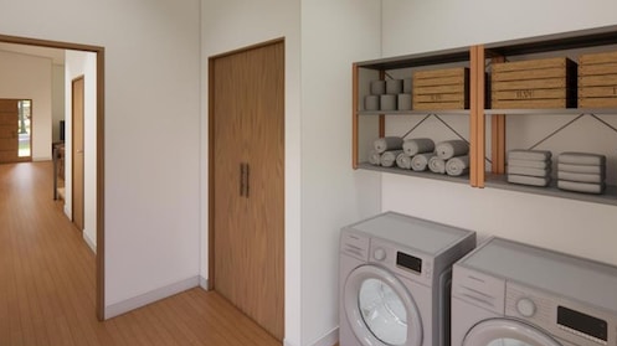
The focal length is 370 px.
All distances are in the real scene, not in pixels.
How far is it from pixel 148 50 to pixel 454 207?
257cm

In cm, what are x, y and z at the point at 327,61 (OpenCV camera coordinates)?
(12, -72, 241)

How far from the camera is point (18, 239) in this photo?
15.4 ft

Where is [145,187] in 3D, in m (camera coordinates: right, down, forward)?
(-1.31, 0.12, 3.04)

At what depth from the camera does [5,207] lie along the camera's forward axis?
20.5ft

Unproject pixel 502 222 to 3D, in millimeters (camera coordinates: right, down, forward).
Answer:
(1143, 294, 2171)

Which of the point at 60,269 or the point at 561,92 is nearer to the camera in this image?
the point at 561,92

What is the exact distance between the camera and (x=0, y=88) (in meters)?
10.8

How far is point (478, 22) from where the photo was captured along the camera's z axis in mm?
2229

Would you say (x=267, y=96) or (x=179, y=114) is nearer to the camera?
(x=267, y=96)

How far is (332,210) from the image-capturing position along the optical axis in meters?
2.50

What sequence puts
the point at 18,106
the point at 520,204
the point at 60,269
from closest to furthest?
the point at 520,204 < the point at 60,269 < the point at 18,106

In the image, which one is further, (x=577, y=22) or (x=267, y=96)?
(x=267, y=96)

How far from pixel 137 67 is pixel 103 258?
58.5 inches

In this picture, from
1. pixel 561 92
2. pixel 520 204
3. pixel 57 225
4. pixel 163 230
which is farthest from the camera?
pixel 57 225

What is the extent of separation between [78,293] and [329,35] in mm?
3029

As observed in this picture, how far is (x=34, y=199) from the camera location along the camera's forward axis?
695 centimetres

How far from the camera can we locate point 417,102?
2260 mm

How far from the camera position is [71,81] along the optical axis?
5.55 meters

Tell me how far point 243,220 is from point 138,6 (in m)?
1.82

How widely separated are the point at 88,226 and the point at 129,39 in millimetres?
2660

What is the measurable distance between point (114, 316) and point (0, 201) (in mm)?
5472

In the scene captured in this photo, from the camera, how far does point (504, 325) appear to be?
59.6 inches
